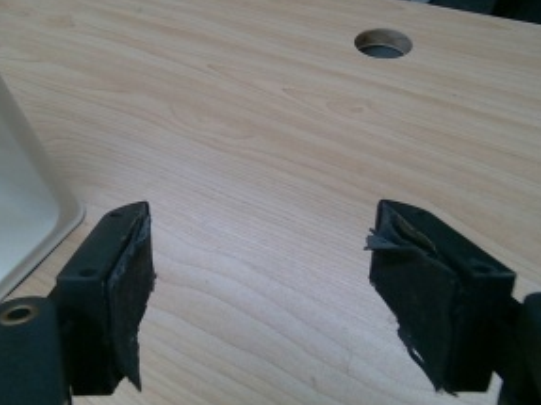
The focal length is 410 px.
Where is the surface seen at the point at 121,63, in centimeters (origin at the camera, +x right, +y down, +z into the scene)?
(-13.7, -12.9, 36.4)

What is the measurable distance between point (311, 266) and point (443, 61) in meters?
0.226

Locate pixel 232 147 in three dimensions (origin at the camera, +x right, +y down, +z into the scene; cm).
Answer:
(-2.8, -3.9, 29.3)

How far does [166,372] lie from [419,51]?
1.055 feet

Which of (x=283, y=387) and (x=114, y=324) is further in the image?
(x=283, y=387)

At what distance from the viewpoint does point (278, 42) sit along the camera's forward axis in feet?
1.236

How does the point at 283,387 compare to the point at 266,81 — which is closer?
the point at 283,387

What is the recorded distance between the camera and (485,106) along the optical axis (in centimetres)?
31.8

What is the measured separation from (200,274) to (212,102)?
0.153m

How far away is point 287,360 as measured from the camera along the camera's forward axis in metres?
0.204

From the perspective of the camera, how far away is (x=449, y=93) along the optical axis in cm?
32.7

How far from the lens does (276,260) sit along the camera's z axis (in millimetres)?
238

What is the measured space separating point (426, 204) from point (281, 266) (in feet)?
0.327

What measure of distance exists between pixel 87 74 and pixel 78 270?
0.339 metres

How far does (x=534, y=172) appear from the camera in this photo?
0.278 metres

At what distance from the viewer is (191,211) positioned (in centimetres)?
25.9

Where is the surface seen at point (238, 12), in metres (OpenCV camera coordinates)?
(-0.033, -0.194, 0.413)

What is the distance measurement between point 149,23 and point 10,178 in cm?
24.1

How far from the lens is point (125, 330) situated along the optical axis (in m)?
0.075

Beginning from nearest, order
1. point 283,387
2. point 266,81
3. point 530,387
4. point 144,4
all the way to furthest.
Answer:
point 530,387 → point 283,387 → point 266,81 → point 144,4

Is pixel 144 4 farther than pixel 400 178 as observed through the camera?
Yes

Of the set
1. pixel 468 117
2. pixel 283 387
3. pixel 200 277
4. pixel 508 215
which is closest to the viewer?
pixel 283 387

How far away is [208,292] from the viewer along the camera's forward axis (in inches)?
8.85
